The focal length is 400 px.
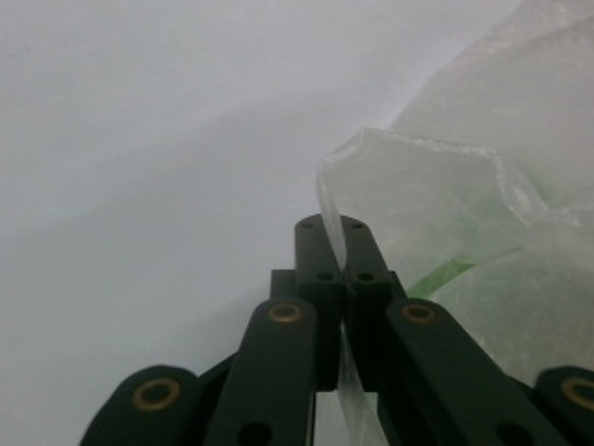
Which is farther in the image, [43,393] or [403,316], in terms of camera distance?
[43,393]

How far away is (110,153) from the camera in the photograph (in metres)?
0.149

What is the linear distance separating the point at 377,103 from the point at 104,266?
0.448ft

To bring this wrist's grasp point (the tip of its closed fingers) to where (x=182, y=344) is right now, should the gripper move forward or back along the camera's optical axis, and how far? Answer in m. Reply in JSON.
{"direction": "forward", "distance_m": 0.024}

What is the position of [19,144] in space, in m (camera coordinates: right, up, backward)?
(-0.099, 0.028, -0.141)

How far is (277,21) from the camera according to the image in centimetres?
18.8

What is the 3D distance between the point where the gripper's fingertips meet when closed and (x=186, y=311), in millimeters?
58

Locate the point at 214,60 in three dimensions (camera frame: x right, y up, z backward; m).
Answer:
(-0.036, 0.070, -0.172)

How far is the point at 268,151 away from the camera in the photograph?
167 mm

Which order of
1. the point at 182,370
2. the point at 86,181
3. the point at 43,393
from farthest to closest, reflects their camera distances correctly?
1. the point at 86,181
2. the point at 43,393
3. the point at 182,370

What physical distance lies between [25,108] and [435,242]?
0.165m

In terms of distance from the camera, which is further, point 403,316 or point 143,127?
point 143,127

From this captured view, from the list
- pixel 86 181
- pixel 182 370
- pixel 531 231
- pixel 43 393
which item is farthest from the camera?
pixel 531 231

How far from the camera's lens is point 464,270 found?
163mm

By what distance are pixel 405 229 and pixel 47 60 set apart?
15.5cm

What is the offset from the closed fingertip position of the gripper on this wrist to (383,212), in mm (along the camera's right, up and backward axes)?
(28, 12, -52)

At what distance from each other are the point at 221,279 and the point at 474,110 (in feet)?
0.468

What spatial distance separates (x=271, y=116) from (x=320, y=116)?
0.022 metres

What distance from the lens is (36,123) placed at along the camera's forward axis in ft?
0.476

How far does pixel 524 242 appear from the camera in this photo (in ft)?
0.561

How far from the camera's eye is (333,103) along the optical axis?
18.3 cm

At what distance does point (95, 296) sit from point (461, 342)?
11.7 cm

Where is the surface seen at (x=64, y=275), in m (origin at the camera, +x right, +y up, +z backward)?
(-0.078, -0.018, -0.133)

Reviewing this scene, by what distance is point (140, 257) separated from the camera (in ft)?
0.464

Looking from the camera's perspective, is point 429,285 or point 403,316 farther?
point 429,285

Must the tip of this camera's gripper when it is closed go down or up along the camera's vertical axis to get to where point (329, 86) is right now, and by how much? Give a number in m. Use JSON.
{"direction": "up", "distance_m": 0.070}

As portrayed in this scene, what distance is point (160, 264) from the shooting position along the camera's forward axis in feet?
0.468
